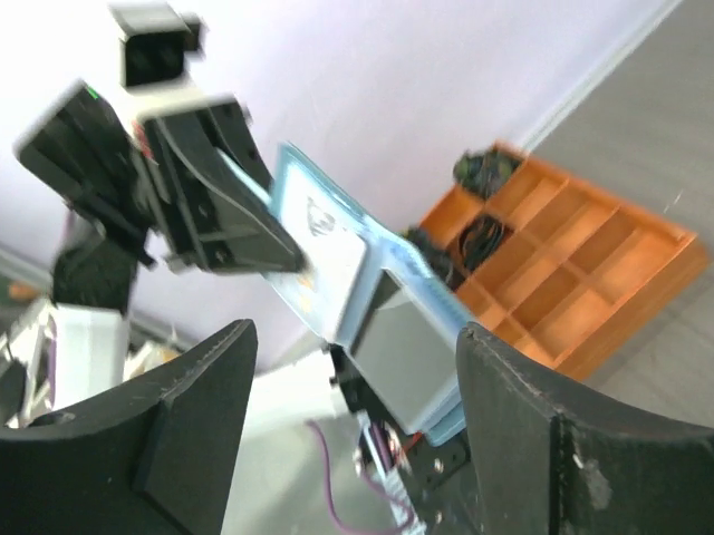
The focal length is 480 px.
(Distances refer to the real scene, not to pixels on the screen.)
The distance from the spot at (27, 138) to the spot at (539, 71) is 0.708 metres.
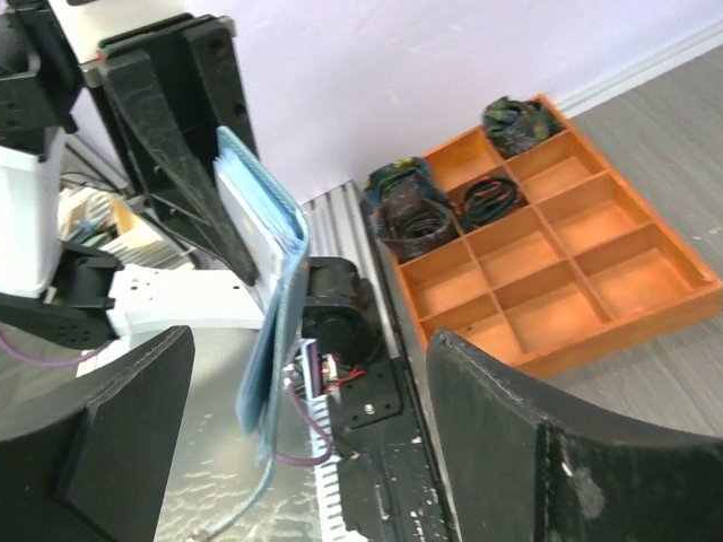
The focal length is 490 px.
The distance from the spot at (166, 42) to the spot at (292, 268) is 0.127 metres.
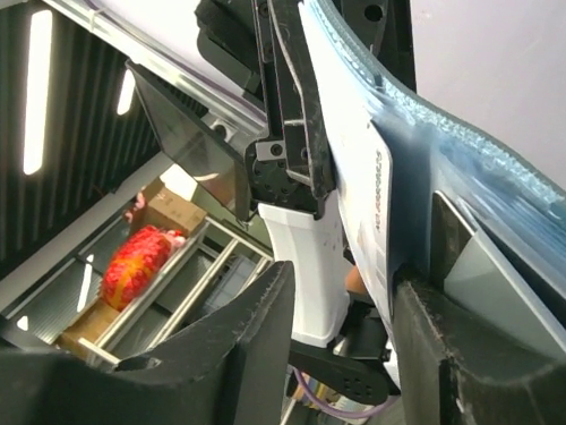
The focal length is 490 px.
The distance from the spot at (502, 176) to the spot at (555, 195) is 0.010 metres.
